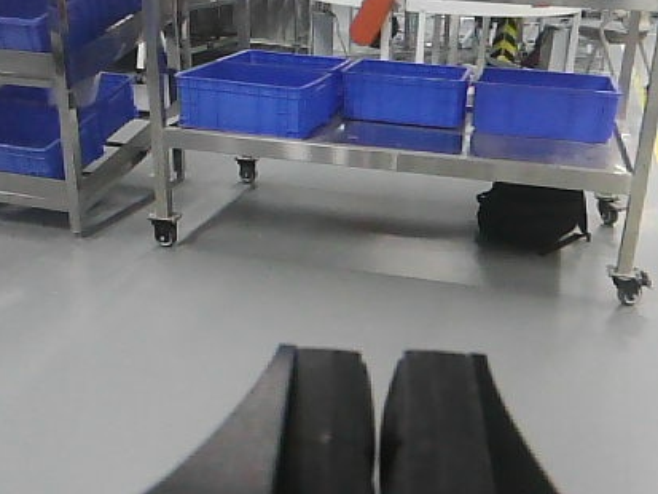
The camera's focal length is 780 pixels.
In camera coordinates, the point at (306,263) has a depth of 2.48 m.
The distance from the camera to the point at (45,278) comes out to 2.34 m.
The photo places the point at (118,230) at a depth of 2.69 m.
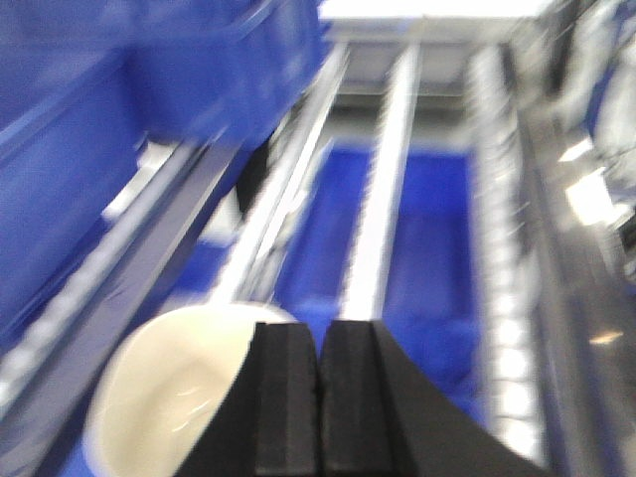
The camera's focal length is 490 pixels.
In camera coordinates, the point at (271,398) has a depth of 0.08 m.
The distance from the camera to the point at (429,63) comes out to 1.02 m.
The photo places the point at (382,157) at a depth of 0.72 m.
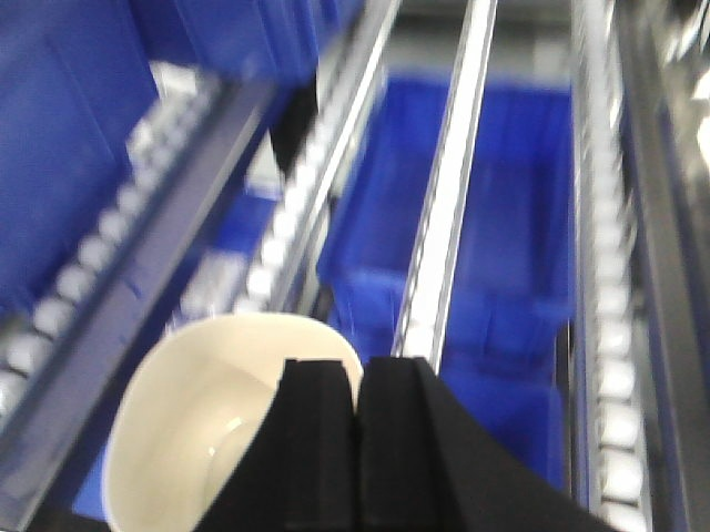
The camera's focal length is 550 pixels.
In camera coordinates, the point at (428,292) has a depth of 0.44 m.
The distance from the camera to the point at (476,29) comes out to 0.72 m.
The photo places the point at (460,515) at a depth of 0.07 m.
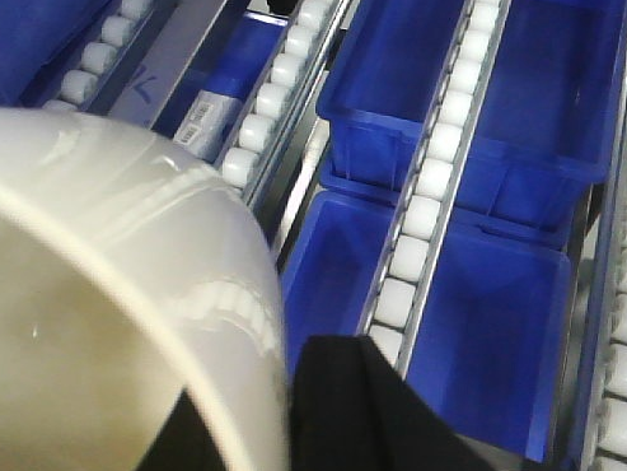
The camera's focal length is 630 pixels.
In camera coordinates, the point at (520,410) has a depth of 0.83 m.
The distance from the camera to the point at (225,260) comes out to 0.10 m.
The photo places the point at (124,162) at a depth of 0.10 m.
